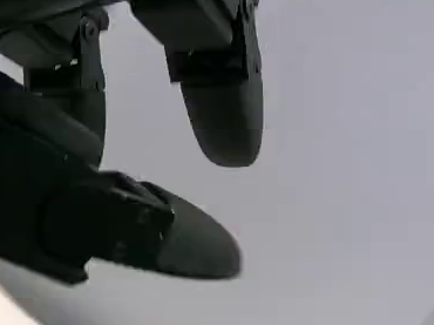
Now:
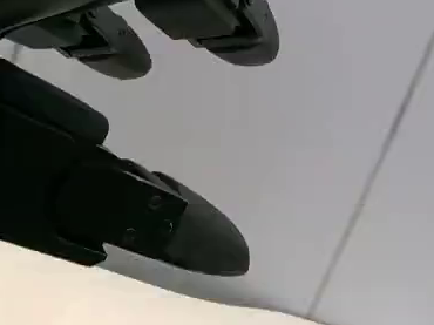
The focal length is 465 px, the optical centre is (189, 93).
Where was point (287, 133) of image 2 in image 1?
[311, 258]
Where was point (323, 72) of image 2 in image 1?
[369, 199]
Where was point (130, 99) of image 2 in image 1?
[146, 172]
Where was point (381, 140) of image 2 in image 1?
[425, 300]
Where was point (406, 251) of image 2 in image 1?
out of view
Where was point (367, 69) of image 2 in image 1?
[424, 210]
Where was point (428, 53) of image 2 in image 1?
out of view
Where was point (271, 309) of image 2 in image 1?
out of view
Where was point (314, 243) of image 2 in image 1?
out of view
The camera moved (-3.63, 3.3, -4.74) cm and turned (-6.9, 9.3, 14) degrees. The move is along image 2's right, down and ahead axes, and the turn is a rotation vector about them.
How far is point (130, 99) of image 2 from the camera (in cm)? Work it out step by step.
In image 1: (146, 172)
Lens distortion: small
With the camera's turn undone = (146, 172) rotated by (6.9, -9.3, -14) degrees = (84, 134)
Shift in x = 84 - 130 = -46 px
Pixels from centre = 84 - 189 = -105 px
Depth = (focal length * move right - pixels from centre * move ahead) / shift = (465 * (-3.63) - (-105) * (-4.74)) / (-46) = (-1687.95 - 497.7) / (-46) = -2185.65 / (-46) = 47.5 cm
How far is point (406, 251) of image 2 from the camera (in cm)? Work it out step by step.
In image 1: out of view, so can't triangulate
Depth: about 51.0 cm
